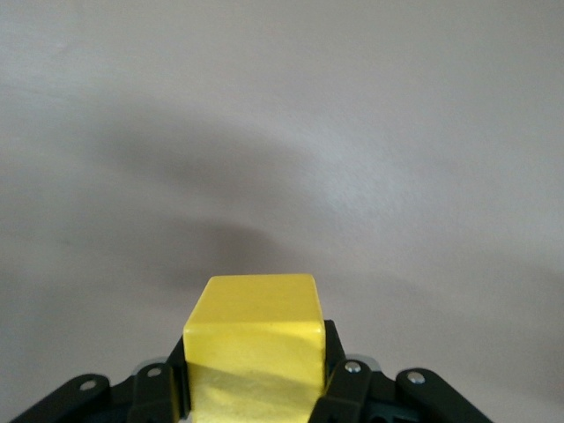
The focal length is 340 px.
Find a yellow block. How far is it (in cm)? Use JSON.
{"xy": [253, 337], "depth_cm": 11.9}
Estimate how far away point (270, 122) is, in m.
0.24
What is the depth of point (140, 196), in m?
0.25
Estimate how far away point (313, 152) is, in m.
0.25
